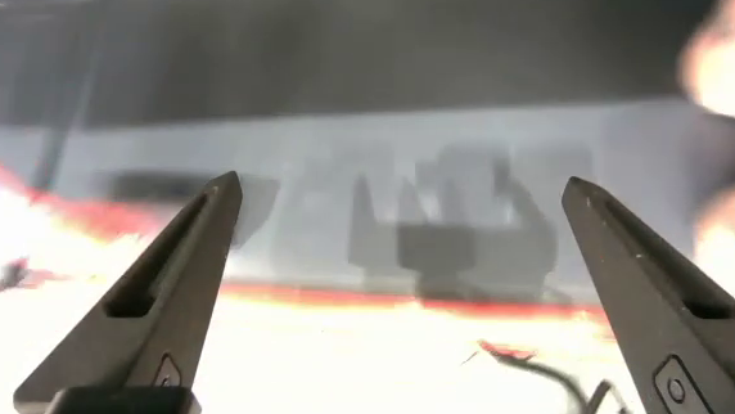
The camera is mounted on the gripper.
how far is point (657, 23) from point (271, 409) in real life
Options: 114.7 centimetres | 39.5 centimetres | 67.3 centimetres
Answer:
39.5 centimetres
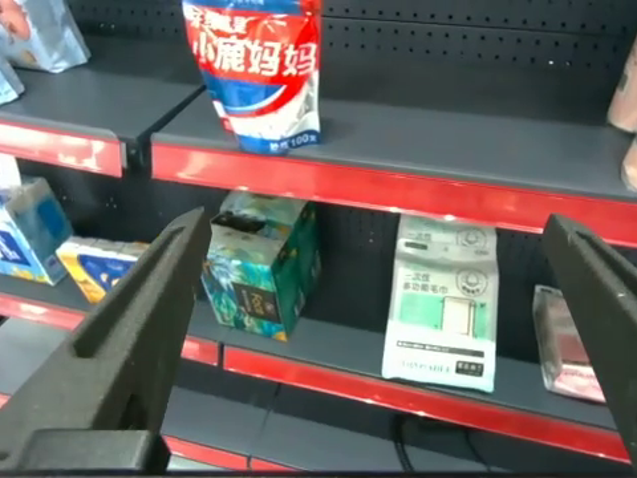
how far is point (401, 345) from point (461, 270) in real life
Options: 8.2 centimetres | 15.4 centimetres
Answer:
15.4 centimetres
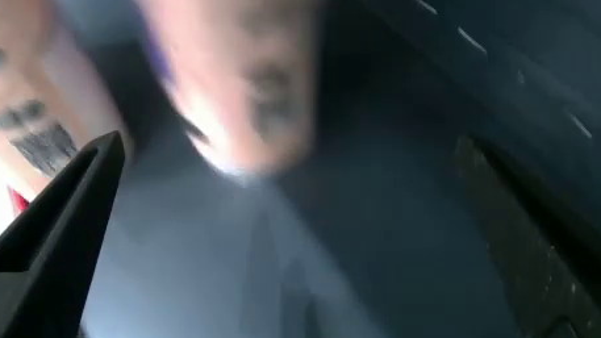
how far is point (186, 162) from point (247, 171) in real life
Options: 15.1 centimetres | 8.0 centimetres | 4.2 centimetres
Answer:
4.2 centimetres
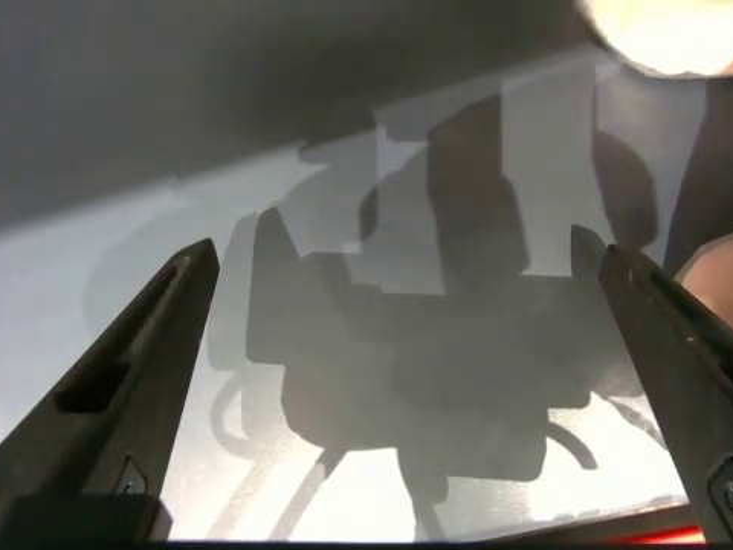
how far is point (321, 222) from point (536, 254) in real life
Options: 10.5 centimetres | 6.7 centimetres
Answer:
6.7 centimetres
